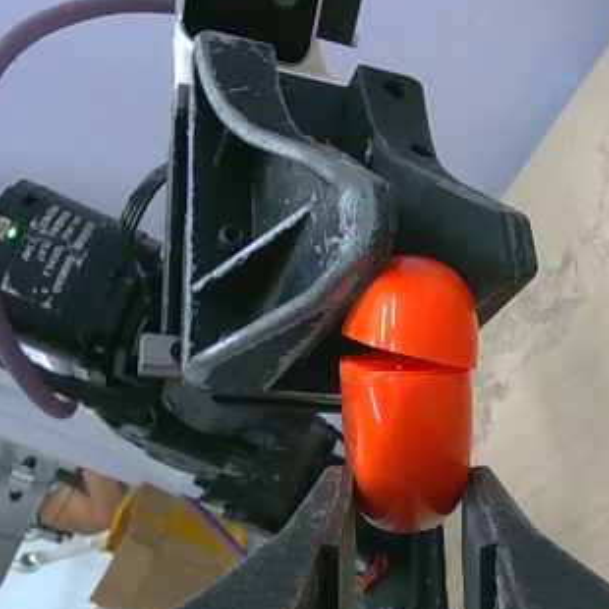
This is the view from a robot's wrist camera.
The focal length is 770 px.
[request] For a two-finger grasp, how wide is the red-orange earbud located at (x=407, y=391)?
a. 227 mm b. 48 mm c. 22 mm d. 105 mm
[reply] c
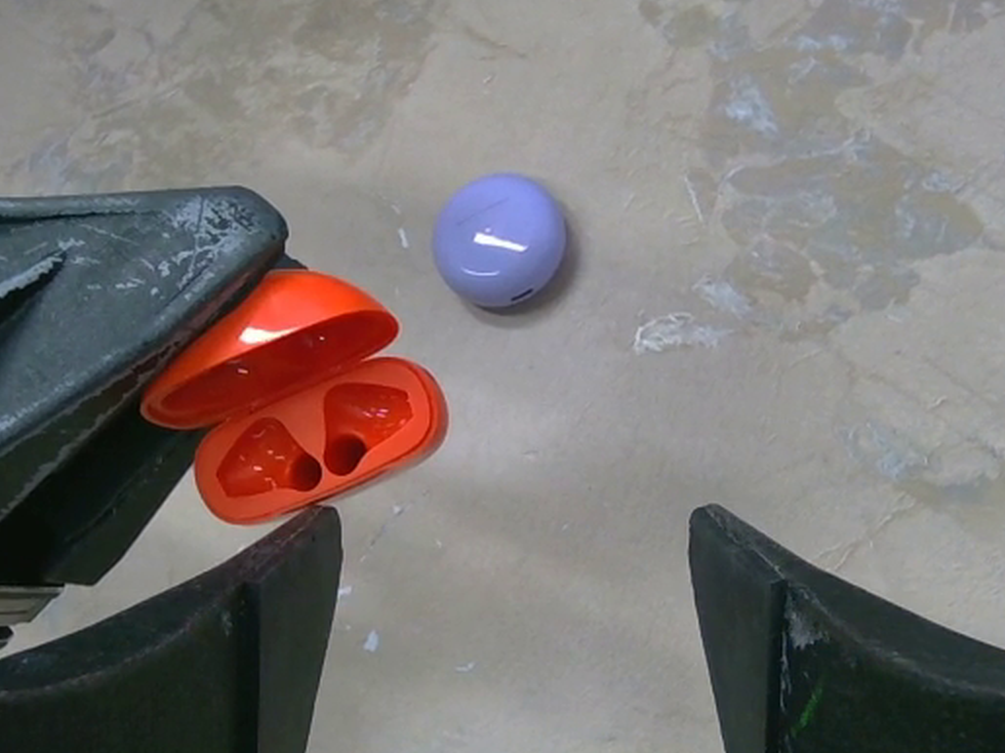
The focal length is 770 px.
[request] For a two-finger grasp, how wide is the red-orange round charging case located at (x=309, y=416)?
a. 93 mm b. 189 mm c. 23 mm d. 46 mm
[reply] d
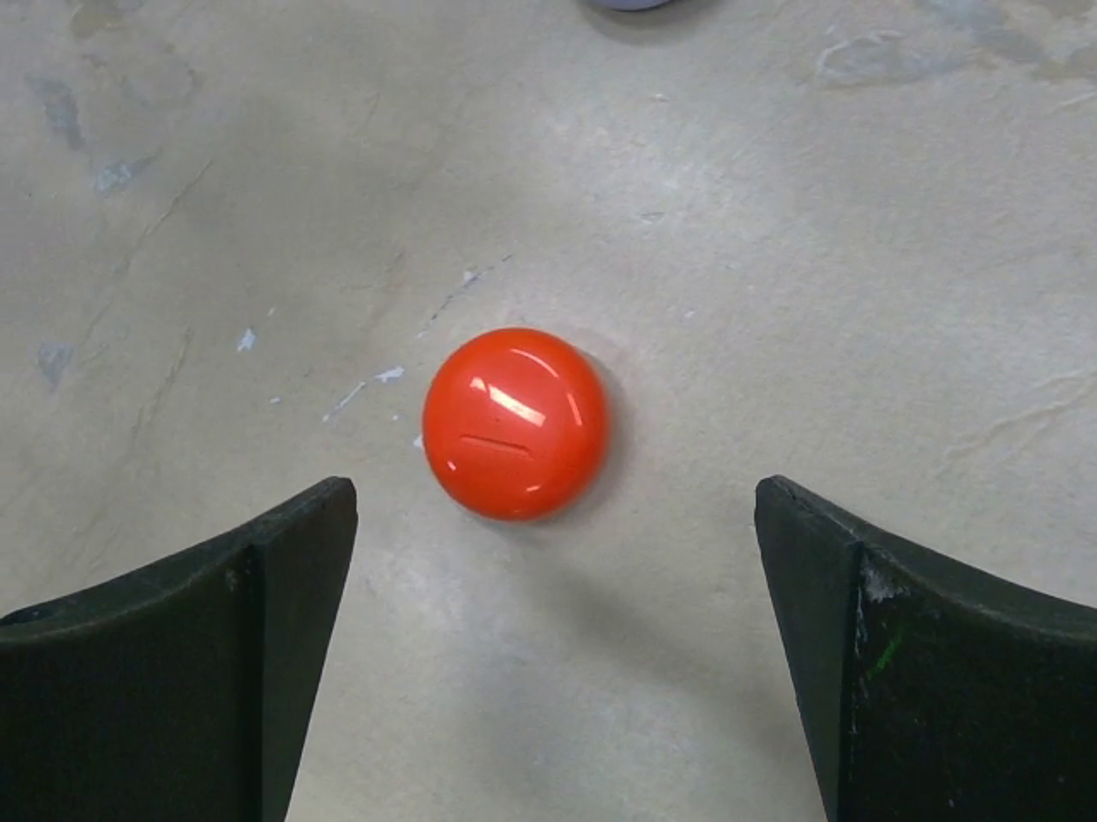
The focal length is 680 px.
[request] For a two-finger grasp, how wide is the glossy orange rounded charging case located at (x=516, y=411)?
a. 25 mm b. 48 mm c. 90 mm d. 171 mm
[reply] b
